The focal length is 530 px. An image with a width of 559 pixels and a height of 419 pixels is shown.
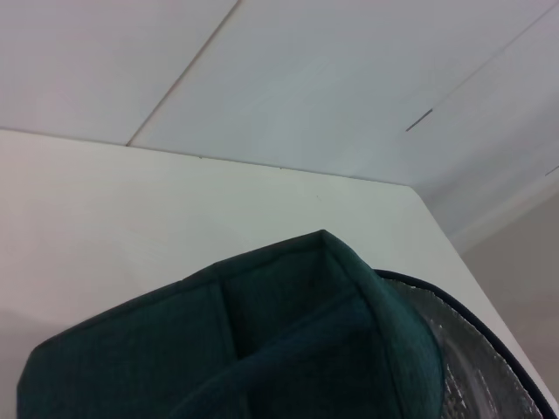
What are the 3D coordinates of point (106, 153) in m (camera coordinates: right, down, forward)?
(-0.141, -0.050, 0.452)

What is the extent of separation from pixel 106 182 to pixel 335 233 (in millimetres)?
300

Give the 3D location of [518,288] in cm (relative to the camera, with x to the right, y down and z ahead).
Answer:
(67.1, 21.1, 147.6)

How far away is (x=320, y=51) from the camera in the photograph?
0.47 metres

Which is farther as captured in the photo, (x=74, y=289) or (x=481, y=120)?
(x=481, y=120)

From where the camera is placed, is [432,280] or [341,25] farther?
[432,280]

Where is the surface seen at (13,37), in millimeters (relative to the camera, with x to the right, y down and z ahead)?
(-160, -107, 329)

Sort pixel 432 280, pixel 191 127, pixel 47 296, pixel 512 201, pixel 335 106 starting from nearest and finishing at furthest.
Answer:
pixel 47 296 → pixel 191 127 → pixel 335 106 → pixel 432 280 → pixel 512 201

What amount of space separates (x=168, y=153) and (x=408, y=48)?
25.5 centimetres

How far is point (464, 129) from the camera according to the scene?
30.62 inches

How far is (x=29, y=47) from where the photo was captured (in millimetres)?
341

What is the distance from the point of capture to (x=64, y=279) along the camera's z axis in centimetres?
35.6

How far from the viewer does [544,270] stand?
1.44 m

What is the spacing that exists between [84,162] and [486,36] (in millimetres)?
427

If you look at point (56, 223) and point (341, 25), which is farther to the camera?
point (341, 25)

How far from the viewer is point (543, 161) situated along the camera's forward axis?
3.635ft

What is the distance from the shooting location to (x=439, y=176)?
92.3cm

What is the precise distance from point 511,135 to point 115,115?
69.4 centimetres

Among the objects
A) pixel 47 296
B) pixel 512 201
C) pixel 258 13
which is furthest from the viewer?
pixel 512 201

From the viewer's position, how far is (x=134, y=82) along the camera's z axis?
406mm

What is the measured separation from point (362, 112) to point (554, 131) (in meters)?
0.54

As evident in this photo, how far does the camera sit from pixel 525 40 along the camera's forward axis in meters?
0.61

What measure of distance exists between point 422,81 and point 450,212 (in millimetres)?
617
